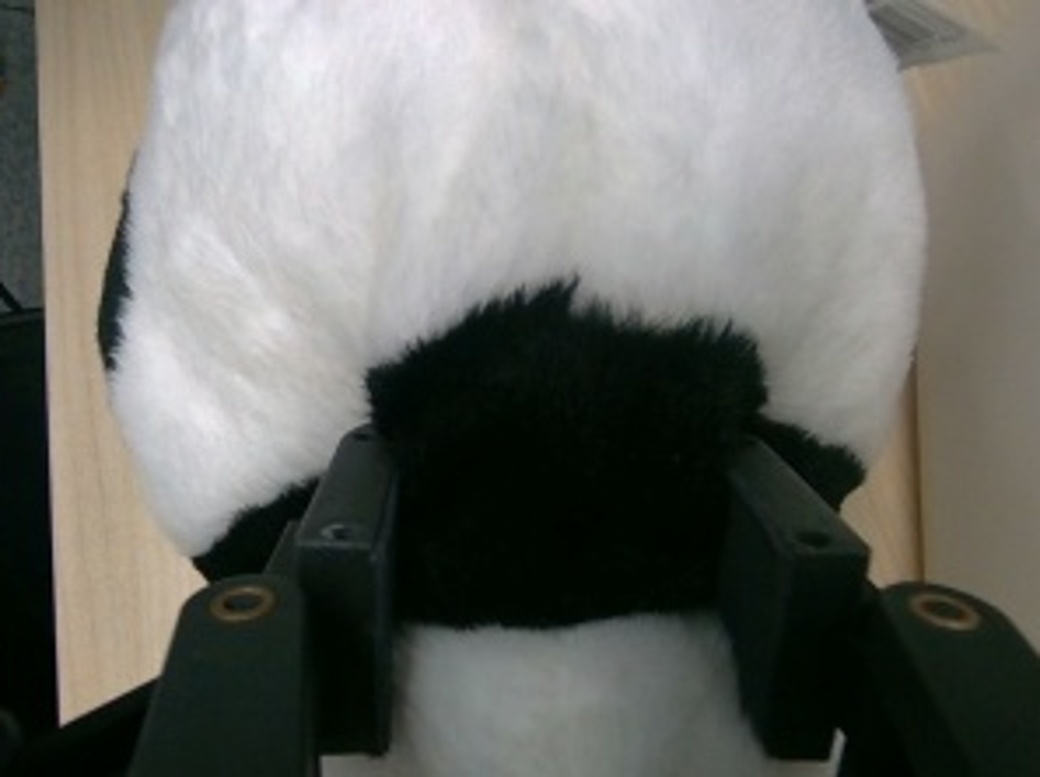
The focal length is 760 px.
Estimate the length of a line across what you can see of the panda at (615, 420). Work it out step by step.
Physical size ≈ 10.3 cm
Edge pixels: (120, 420), (887, 420)
Size in pixels = 887 − 120 = 767 px
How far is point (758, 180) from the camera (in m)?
0.09
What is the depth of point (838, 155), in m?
0.10
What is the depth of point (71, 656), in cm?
18.7
